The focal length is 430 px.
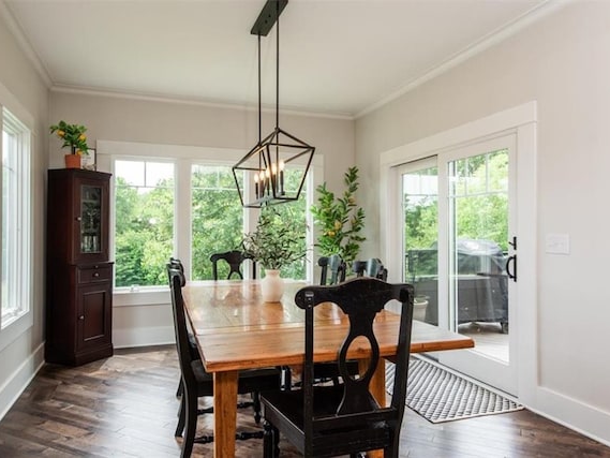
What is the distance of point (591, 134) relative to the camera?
2.63 m

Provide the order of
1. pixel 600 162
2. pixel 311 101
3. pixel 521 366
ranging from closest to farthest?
pixel 600 162
pixel 521 366
pixel 311 101

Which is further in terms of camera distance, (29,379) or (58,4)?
(29,379)

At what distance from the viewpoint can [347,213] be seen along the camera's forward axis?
211 inches

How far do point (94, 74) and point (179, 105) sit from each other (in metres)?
0.94

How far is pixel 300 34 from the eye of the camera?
10.7 ft

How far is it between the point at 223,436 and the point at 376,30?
284 cm

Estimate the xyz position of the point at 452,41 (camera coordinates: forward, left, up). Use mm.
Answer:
(3385, -1143, 1451)

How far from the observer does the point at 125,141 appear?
15.0 ft

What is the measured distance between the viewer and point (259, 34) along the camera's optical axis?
3225 mm

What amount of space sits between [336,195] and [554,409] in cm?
330

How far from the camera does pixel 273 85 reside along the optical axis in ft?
14.5

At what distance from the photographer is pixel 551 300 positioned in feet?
9.48

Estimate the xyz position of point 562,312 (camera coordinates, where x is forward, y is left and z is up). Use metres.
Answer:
(2.81, -1.65, -0.54)

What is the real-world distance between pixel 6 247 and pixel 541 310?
3.91m

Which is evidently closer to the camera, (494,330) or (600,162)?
(600,162)

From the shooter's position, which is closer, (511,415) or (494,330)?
(511,415)

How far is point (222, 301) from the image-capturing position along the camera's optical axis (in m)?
2.80

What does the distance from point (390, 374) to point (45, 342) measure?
3.15 meters

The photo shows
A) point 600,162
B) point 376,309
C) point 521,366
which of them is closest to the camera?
point 376,309

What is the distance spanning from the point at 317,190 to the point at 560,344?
10.1 feet

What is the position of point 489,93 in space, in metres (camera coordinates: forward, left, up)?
(3.37, -1.42, 1.04)

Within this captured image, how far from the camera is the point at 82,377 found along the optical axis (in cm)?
358
